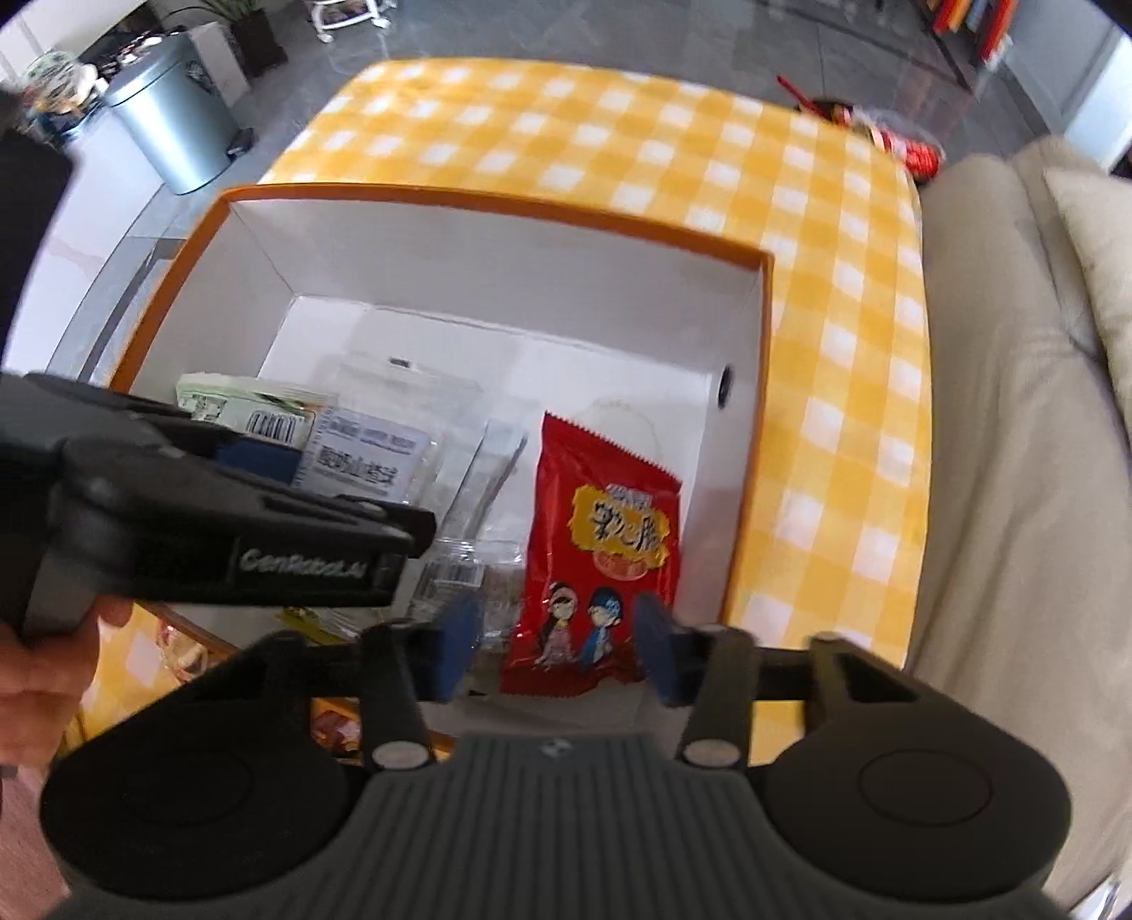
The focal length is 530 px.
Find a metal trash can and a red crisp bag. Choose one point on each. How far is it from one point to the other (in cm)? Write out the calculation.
Metal trash can: pixel (190, 145), depth ≈ 84.9 cm
Red crisp bag: pixel (607, 509), depth ≈ 24.1 cm
Difference across the image ≈ 121.4 cm
Depth difference = 84.9 − 24.1 = 60.8 cm
Total distance = √(difference across the image² + depth difference²) = √(121.4² + 60.8²) = 135.8 cm
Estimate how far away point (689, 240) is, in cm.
20.3
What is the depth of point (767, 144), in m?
0.367
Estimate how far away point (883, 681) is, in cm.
7.0
